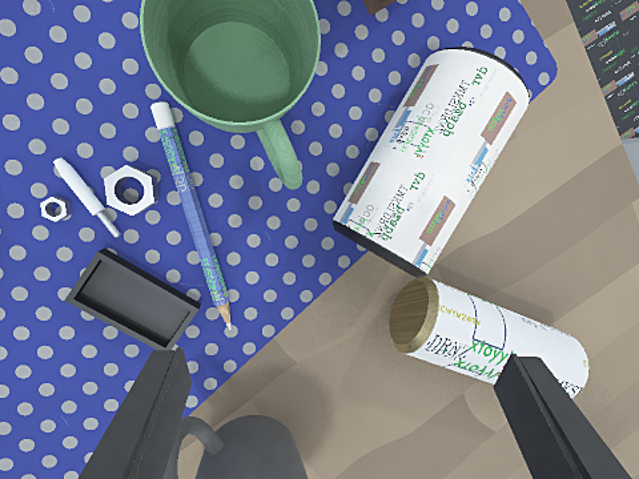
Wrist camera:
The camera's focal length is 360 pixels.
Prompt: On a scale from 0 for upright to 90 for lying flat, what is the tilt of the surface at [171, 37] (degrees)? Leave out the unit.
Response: 5

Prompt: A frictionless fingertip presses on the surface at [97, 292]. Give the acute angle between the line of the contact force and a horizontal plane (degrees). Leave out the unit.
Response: 90

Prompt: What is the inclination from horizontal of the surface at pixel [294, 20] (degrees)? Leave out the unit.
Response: 86

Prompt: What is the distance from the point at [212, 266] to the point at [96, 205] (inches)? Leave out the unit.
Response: 3

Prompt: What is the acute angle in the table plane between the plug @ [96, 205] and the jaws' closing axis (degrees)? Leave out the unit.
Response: 56

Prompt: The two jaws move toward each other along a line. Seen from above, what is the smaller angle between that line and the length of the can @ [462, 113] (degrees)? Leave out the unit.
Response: 61

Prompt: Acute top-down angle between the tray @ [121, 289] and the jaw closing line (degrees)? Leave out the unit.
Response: 34

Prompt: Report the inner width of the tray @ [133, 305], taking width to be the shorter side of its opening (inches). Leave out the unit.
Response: 1

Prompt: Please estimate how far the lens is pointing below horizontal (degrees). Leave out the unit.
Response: 76

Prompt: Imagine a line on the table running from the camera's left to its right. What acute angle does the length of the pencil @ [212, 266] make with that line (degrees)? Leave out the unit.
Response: 76

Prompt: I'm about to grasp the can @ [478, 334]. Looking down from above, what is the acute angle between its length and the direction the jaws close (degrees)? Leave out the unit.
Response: 22

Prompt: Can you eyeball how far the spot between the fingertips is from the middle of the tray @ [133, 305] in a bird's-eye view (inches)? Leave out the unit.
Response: 4

